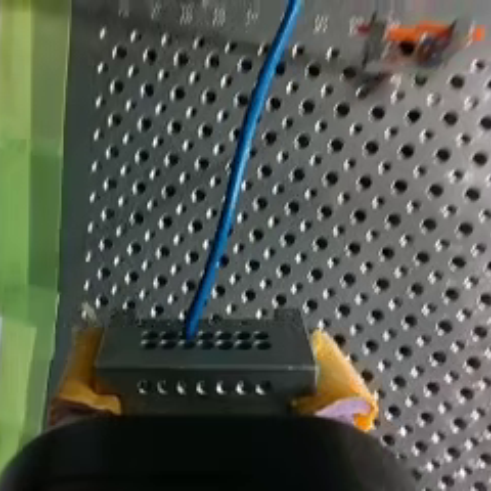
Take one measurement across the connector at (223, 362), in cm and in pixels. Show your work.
Physical size ≈ 4.0 cm
Edges: (97, 362), (314, 362)
Size in the image = 314 − 97 = 217 px
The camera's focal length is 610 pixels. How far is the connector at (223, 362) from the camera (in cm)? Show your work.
Distance = focal length × physical size ÷ size in the image = 610 × 4.0 ÷ 217 = 11.2 cm
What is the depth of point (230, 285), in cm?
40.0
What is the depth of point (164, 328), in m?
0.123
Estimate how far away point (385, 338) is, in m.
0.388
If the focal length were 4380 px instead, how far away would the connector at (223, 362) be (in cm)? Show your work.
Distance = focal length × physical size ÷ size in the image = 4380 × 4.0 ÷ 217 = 80.7 cm
